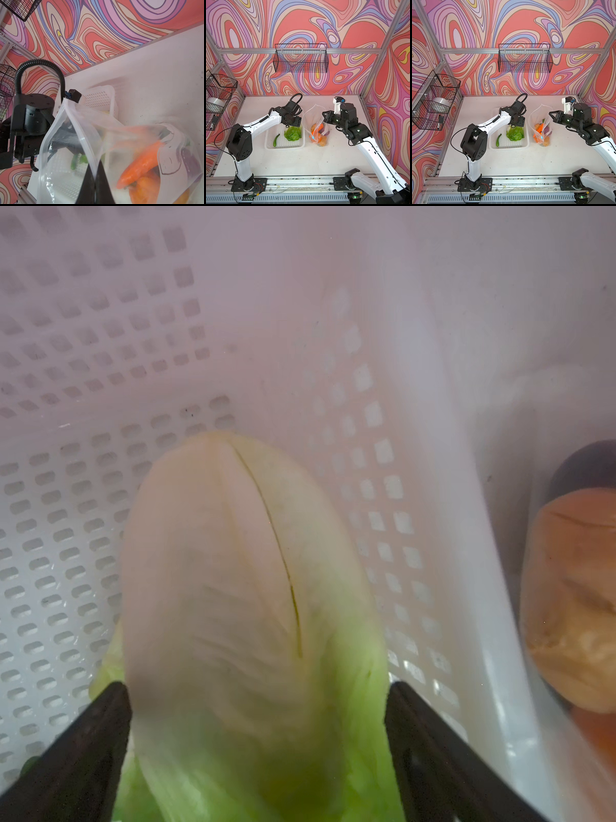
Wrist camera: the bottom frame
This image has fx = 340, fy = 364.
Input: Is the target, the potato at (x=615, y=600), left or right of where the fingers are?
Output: Right.
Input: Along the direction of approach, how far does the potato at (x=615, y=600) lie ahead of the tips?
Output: 1.5 inches.
